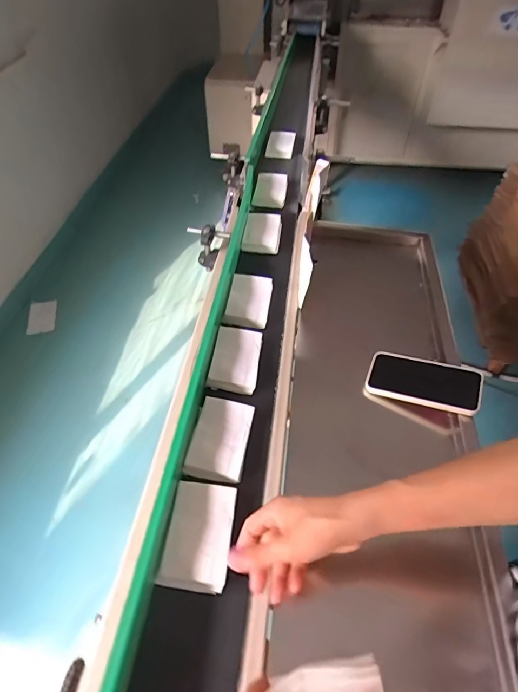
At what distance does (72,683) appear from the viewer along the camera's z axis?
457 millimetres

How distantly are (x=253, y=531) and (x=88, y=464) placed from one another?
3.997ft

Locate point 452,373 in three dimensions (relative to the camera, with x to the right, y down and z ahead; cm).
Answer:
(28.5, 4.0, 63.3)

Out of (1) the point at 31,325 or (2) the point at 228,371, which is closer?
(2) the point at 228,371

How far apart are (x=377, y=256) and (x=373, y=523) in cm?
63.9

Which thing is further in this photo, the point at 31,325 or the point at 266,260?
the point at 31,325

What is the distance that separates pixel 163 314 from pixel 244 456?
64.14 inches

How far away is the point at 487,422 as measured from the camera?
5.631 ft

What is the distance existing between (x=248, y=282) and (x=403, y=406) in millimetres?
331

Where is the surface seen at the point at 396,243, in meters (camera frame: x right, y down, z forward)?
(0.287, -0.213, 0.894)

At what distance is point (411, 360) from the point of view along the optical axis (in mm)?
654

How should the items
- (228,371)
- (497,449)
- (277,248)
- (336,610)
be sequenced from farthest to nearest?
(277,248)
(336,610)
(228,371)
(497,449)

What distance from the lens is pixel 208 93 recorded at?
2567 millimetres

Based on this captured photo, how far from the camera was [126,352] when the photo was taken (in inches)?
80.21

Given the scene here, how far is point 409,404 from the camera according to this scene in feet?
2.029

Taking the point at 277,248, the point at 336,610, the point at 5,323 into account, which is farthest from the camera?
the point at 5,323

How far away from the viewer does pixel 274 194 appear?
990 mm

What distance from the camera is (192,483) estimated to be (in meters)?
0.503

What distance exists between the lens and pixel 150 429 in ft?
5.162

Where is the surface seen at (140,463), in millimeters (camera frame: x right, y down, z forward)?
(-442, 438, 1605)

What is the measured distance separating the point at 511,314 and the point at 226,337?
1.229 m

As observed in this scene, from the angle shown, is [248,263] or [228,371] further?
[248,263]

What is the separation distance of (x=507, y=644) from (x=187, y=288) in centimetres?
182.7
